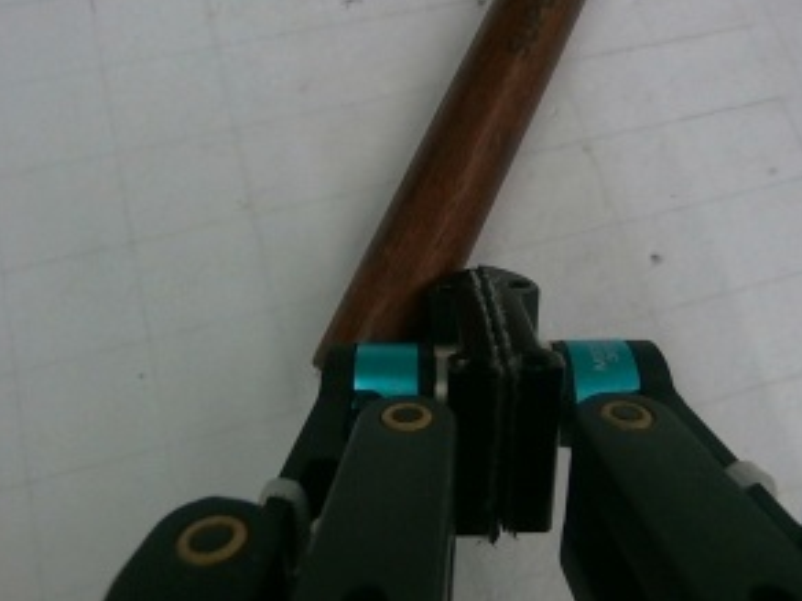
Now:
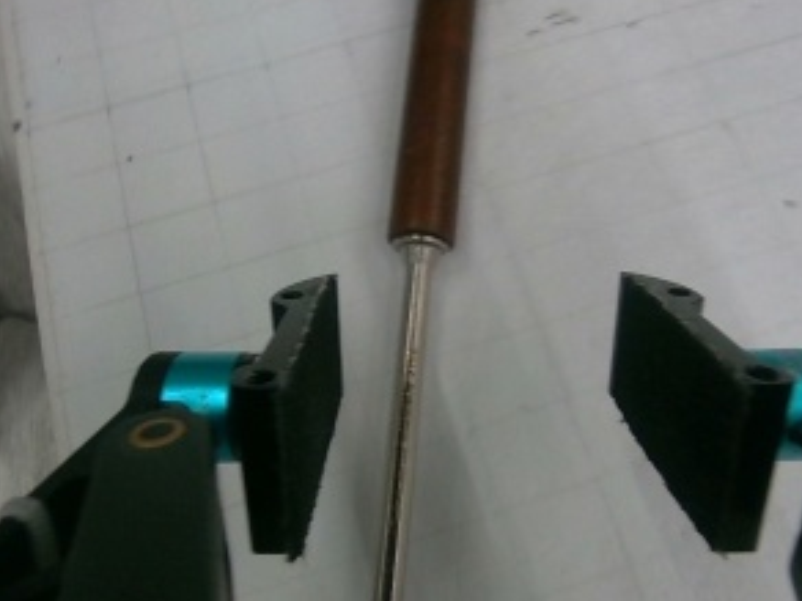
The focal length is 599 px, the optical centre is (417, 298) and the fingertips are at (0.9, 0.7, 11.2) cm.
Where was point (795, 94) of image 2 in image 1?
[678, 113]
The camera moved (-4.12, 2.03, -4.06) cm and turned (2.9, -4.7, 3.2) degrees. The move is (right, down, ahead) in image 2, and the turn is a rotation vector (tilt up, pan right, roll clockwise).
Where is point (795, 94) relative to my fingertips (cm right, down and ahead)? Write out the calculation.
In image 1: (678, 113)
Lens distortion: small
Without the rotation = (678, 113) rotated by (-2.9, 4.7, -3.2) degrees = (724, 123)
Disparity in x = 724 - 795 = -71 px
Pixels from centre = 724 - 417 = 307 px
Depth = (focal length · move right - pixels from centre · move ahead) / disparity = (599 · (-4.12) - 307 · (-4.06)) / (-71) = (-2467.88 - (-1246.42)) / (-71) = -1221.46 / (-71) = 17.2 cm
Right of the camera ≈ 11.0 cm
Down from the camera ≈ -5.9 cm
Offset = (right, down, depth) - fingertips = (11.0, -5.9, 17.2) - (0.9, 0.7, 11.2) = (10.1, -6.6, 6.0) cm
Would the fingertips close on that exact spot? no
